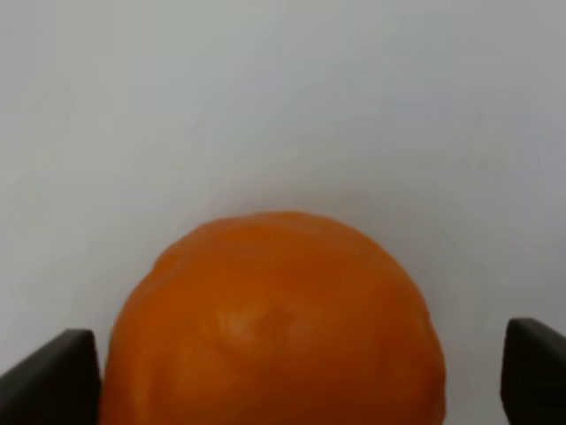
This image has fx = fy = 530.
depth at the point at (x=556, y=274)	5.5 inches.
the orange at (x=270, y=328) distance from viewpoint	3.2 inches.
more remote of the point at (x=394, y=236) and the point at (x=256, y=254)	The point at (x=394, y=236).
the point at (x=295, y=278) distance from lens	3.4 inches.
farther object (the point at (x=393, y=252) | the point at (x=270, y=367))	The point at (x=393, y=252).
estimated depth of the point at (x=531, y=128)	5.2 inches.
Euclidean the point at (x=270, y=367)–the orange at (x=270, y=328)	0.2 inches.
